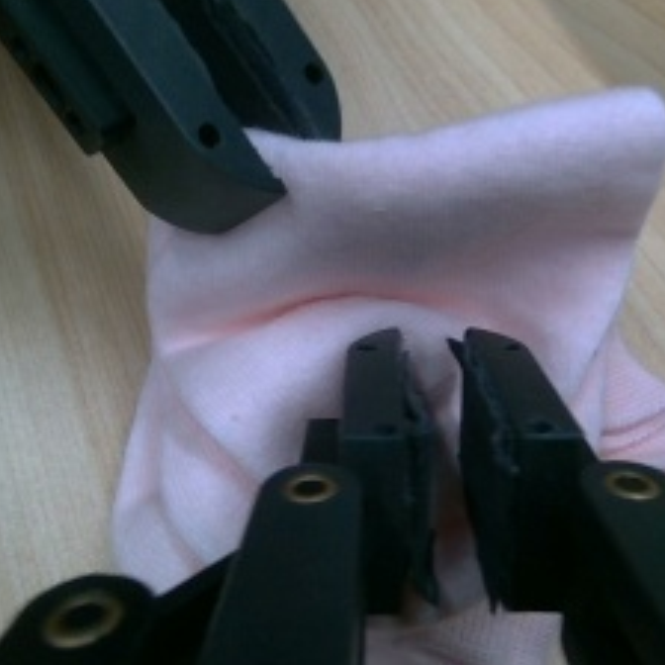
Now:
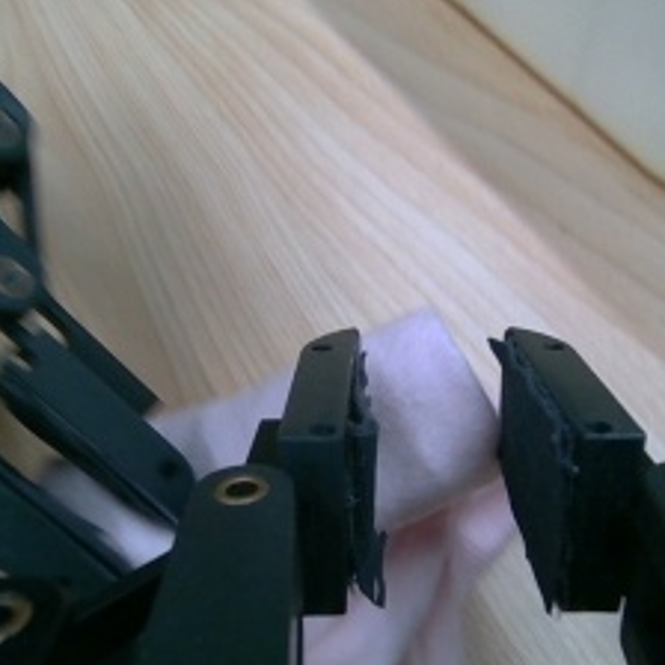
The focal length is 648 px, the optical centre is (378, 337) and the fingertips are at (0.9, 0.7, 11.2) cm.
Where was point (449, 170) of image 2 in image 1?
[586, 82]
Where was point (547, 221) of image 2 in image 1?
out of view
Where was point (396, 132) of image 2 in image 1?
[534, 35]
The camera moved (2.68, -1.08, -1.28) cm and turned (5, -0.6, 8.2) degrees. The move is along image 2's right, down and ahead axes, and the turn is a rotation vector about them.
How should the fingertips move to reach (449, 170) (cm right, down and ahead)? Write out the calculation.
In image 1: (586, 82)
Lens distortion: small
Without the rotation = (586, 82) rotated by (-5, 0.6, -8.2) degrees = (553, 118)
Parallax in x = 553 - 449 = 104 px
Pixels from centre = 553 - 378 = 175 px
Depth = (focal length * move right - pixels from centre * move ahead) / parallax = (648 * 2.68 - 175 * (-1.28)) / 104 = (1736.64 - (-224)) / 104 = 1960.64 / 104 = 18.9 cm
Right of the camera = (x - centre x) * depth / focal length = (449 - 378) * 18.9 / 648 = 2.1 cm
Down from the camera = (y - centre y) * depth / focal length = (170 - 337) * 18.9 / 648 = -4.9 cm
Offset = (right, down, depth) - fingertips = (2.1, -4.9, 18.9) - (0.9, 0.7, 11.2) = (1.2, -5.6, 7.7) cm
Would closing now pinch that exact spot? no
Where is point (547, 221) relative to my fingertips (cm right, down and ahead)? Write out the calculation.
In image 1: out of view, so can't triangulate
Estimated depth: about 17.5 cm
Right of the camera = (x - centre x) * depth / focal length = (547 - 378) * 17.5 / 648 = 4.6 cm
Down from the camera = (y - centre y) * depth / focal length = (221 - 337) * 17.5 / 648 = -3.1 cm
Offset = (right, down, depth) - fingertips = (4.6, -3.1, 17.5) - (0.9, 0.7, 11.2) = (3.7, -3.8, 6.3) cm
Would closing now pinch that exact spot? no
